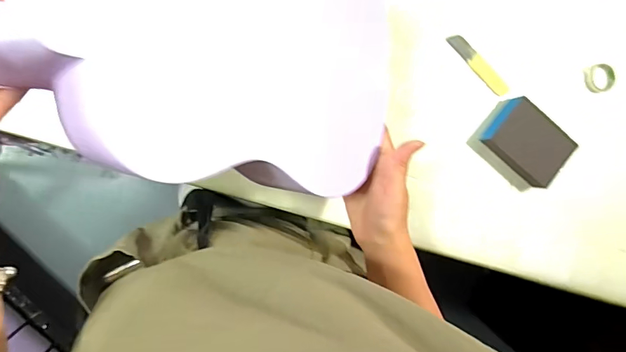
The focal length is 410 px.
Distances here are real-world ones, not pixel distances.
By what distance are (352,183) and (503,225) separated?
262mm

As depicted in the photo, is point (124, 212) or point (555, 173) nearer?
point (555, 173)

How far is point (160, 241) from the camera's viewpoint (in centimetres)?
44.4

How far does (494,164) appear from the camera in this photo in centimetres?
51.1

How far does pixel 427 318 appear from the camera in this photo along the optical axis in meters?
0.264

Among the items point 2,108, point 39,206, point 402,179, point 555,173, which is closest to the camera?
point 2,108

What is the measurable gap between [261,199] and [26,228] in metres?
0.899

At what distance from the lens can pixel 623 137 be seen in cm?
52.3

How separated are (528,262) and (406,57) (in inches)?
12.16

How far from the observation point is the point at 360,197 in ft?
1.362

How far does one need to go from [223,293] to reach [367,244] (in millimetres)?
187

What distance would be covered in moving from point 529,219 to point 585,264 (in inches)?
3.91

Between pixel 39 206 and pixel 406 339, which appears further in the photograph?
pixel 39 206

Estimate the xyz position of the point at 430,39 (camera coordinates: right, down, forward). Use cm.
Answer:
(14.2, -16.5, 49.2)

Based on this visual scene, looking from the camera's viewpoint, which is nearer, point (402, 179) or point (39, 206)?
point (402, 179)

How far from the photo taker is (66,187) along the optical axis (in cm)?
109.6

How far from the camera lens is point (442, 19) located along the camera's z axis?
506mm

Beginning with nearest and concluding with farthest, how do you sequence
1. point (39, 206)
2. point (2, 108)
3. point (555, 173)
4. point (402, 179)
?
point (2, 108) < point (402, 179) < point (555, 173) < point (39, 206)

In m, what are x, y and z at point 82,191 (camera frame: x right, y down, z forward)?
(-0.632, 0.043, 1.117)

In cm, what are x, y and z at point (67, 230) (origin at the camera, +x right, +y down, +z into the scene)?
(-66.5, 14.9, 110.5)

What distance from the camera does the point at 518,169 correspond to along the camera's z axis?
0.504m

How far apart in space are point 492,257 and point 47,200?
1078mm

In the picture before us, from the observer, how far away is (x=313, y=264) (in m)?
0.305
